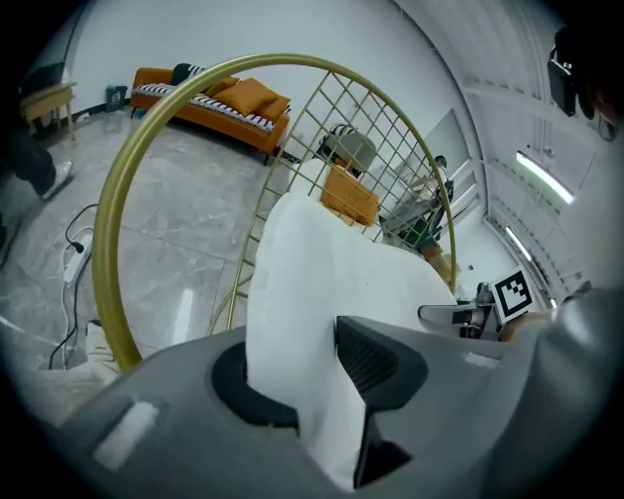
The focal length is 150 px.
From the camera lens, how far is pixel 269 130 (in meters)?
1.086

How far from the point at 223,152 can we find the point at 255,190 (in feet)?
1.880

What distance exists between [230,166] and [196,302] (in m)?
1.087

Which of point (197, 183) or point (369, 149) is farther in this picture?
point (369, 149)

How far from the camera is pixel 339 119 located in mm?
1498

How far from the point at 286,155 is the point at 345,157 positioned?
3.511 feet

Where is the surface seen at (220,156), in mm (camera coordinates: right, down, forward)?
(-806, -792, 1033)

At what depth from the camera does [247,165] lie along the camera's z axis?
1179mm

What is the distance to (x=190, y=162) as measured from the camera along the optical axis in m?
0.796

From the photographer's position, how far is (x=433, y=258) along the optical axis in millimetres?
3063

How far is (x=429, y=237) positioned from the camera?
9.331ft

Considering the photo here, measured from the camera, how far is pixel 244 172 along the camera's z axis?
108.7cm

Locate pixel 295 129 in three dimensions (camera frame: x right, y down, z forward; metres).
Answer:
(-0.230, -1.530, 1.591)

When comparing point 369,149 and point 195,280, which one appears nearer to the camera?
point 195,280

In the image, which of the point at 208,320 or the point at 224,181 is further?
the point at 224,181

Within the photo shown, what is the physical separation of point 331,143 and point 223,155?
96.9cm

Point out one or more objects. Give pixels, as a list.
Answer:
- cushion (326, 278)
- orange sofa (223, 119)

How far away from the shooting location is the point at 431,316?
197mm
